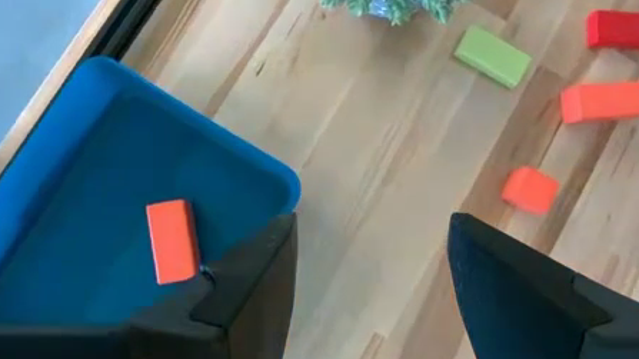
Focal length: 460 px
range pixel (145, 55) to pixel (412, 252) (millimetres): 288
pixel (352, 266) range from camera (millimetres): 395
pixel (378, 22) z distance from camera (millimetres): 410
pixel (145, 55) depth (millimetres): 406
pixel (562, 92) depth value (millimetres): 406
